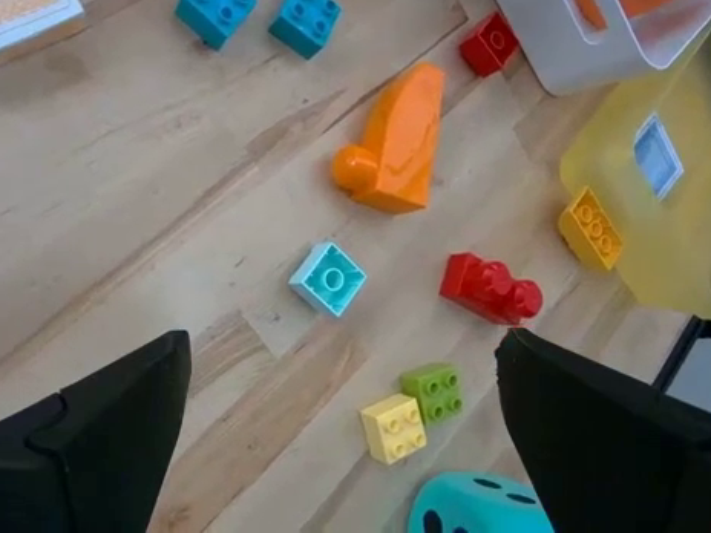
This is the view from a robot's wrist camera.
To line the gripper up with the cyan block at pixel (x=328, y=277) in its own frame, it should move 0.8 cm to the right and 5.5 cm down.
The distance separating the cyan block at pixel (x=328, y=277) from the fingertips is 18.7 cm.
